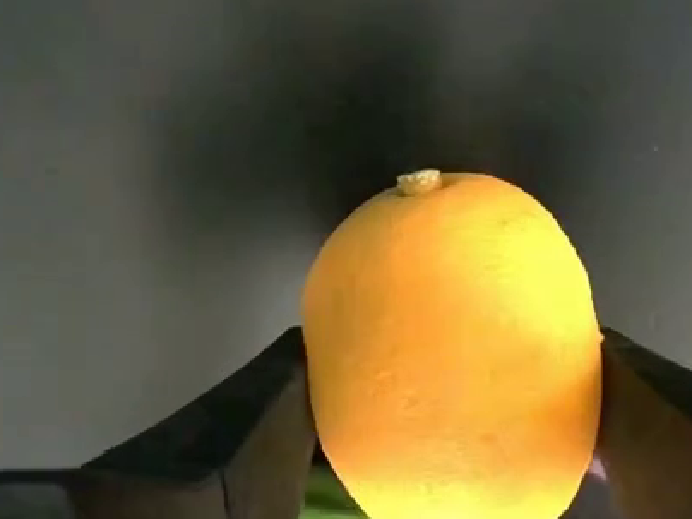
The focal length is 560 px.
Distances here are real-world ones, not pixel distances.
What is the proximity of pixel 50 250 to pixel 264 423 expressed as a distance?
95 mm

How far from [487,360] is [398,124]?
0.219ft

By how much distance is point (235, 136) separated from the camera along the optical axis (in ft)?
0.433

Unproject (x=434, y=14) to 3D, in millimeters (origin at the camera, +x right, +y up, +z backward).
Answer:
(19, 53, -121)

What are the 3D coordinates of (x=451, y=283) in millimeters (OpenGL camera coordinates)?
(16, -4, -83)

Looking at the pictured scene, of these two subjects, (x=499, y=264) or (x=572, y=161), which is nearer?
(x=499, y=264)

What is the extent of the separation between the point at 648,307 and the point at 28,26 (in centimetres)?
16.0

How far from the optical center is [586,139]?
128 millimetres

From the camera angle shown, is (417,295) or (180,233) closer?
(417,295)

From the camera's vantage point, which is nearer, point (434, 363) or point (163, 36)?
point (434, 363)

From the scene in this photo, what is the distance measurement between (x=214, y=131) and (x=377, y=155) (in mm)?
37

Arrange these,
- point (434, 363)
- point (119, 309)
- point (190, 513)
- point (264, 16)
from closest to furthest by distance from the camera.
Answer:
point (190, 513) → point (434, 363) → point (264, 16) → point (119, 309)

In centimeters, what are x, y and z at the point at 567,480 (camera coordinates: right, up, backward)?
(3.6, -3.6, -8.8)

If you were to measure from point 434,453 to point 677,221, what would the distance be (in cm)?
9.5

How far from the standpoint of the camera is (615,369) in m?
0.086

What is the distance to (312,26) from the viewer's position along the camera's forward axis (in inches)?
4.84

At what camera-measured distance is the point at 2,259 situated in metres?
0.145

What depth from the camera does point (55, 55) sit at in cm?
12.8

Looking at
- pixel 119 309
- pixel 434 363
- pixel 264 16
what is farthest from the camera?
pixel 119 309

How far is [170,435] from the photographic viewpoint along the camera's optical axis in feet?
0.228

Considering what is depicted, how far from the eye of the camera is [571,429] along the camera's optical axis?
0.281ft

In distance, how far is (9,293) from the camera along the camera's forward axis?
14.8cm

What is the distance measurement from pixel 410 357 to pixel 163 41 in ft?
0.289
